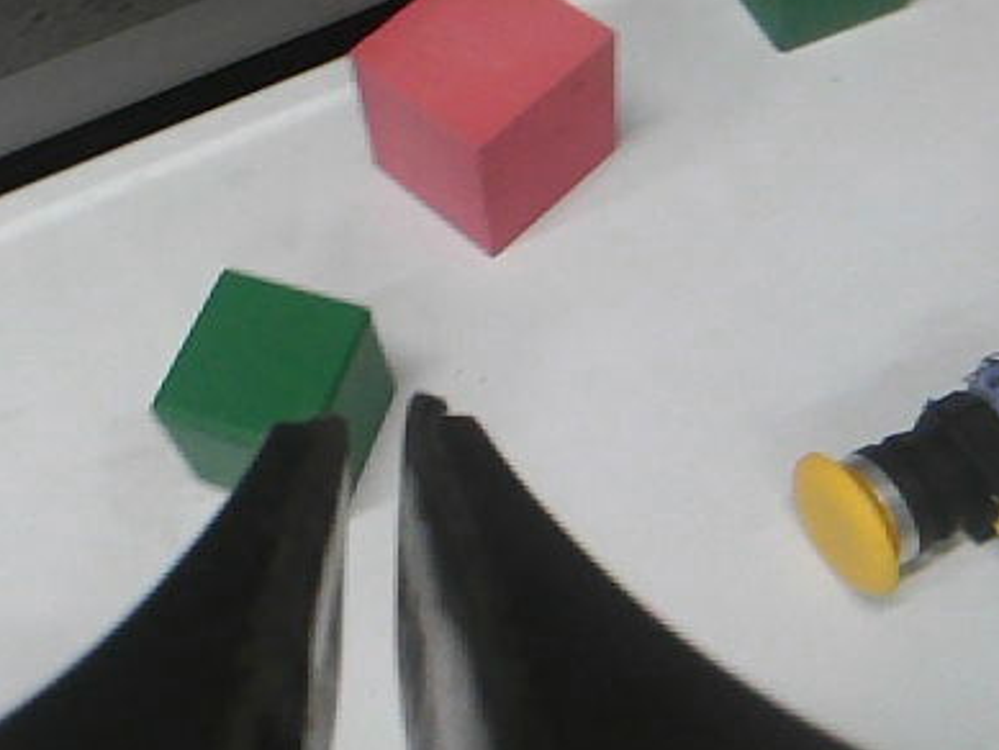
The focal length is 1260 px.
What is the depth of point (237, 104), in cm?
47.6
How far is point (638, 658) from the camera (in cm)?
7.5
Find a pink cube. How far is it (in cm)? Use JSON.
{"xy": [486, 86], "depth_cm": 38.2}
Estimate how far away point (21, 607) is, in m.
0.38
